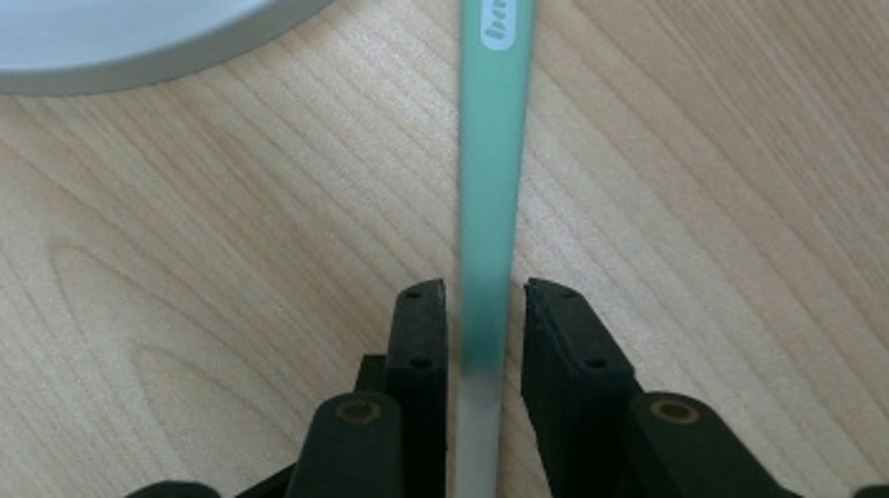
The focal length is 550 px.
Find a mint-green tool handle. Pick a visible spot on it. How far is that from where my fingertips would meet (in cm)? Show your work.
Where the fingertips would meet: at (482, 321), depth ≈ 11.2 cm
Mint-green tool handle: at (487, 171), depth ≈ 11.4 cm
Ahead = object depth - fingertip depth = 11.4 - 11.2 = 0.2 cm
Right of the fingertips ≈ 0.1 cm
Down from the fingertips ≈ -3.1 cm
Total distance = √(ahead² + right² + down²) = √(0.2² + 0.1² + (-3.1)²) = 3.1 cm
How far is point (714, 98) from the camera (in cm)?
11.8
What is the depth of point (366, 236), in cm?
11.8
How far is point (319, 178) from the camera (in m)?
0.118
